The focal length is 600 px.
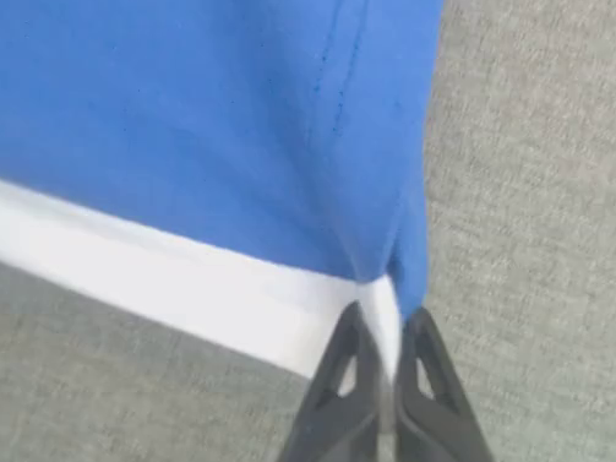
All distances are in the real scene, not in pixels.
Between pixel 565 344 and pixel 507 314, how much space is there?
14mm

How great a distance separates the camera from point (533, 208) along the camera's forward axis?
14.1 cm

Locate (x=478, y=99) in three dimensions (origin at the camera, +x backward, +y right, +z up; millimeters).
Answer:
(-151, 43, 33)

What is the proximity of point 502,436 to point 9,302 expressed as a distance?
0.382 feet

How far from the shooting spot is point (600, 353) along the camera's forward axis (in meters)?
0.130

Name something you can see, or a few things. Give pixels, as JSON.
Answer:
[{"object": "blue hem", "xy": [391, 159]}]

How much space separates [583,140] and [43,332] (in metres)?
0.137

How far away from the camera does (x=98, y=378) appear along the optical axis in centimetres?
13.9

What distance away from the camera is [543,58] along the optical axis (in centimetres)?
15.4

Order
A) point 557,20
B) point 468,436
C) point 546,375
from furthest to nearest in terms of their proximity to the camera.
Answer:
1. point 557,20
2. point 546,375
3. point 468,436

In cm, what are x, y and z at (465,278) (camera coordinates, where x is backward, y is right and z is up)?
(-13.7, 3.7, -1.1)

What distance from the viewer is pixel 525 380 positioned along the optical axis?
12.9 cm

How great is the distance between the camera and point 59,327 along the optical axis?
14.3 cm

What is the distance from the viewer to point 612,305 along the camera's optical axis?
13.3 cm

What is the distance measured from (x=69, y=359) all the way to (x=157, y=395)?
22 mm

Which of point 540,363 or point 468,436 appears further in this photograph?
point 540,363

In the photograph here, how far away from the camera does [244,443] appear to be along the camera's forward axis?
0.131 metres

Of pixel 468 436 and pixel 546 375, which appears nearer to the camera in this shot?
pixel 468 436
